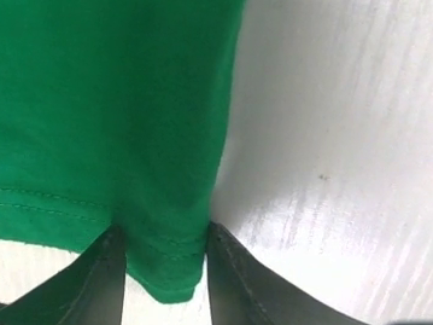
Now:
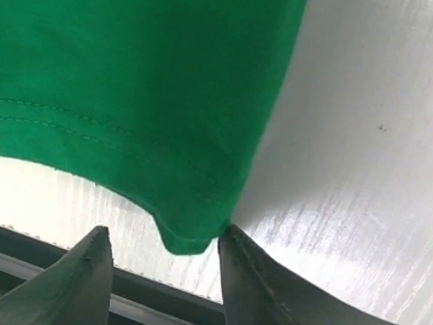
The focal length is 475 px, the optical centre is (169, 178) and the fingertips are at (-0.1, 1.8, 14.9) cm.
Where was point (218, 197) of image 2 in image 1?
[182, 254]
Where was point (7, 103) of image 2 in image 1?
out of view
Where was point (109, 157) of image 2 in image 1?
[75, 226]
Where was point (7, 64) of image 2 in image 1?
out of view
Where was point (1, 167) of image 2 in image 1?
out of view
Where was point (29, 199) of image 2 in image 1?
[9, 272]
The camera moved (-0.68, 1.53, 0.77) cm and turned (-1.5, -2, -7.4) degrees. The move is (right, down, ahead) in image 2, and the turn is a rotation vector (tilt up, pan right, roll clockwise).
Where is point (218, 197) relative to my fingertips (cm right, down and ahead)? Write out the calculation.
Match in image 1: (182, 254)
Lens distortion: small
Corrected for the turn = (182, 254) rotated by (1.5, 2, 7.4) degrees = (189, 244)
Parallax in y = 244 - 197 = 47 px
Pixels from centre = 244 - 178 = 66 px
Depth = (focal length · move down - pixels from centre · move ahead) / parallax = (475 · 1.53 - 66 · 0.77) / 47 = (726.75 - 50.82) / 47 = 675.93 / 47 = 14.4 cm
Right of the camera = (x - centre x) · depth / focal length = (218 - 169) · 14.4 / 475 = 1.5 cm
Down from the camera = (y - centre y) · depth / focal length = (197 - 178) · 14.4 / 475 = 0.6 cm
From the fingertips = (right, down, depth) - fingertips = (1.5, 0.6, 14.4) - (-0.1, 1.8, 14.9) = (1.6, -1.2, -0.5) cm
Is that point where the fingertips would close? maybe
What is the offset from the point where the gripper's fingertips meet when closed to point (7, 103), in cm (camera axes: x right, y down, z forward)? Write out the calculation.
Match in image 1: out of view, so can't triangulate
Estimated depth ≈ 14.8 cm
Right of the camera = (x - centre x) · depth / focal length = (7 - 169) · 14.8 / 475 = -5.0 cm
Down from the camera = (y - centre y) · depth / focal length = (103 - 178) · 14.8 / 475 = -2.3 cm
From the fingertips = (right, down, depth) - fingertips = (-5.0, -2.3, 14.8) - (-0.1, 1.8, 14.9) = (-4.9, -4.1, -0.1) cm
Is that point where the fingertips would close? no
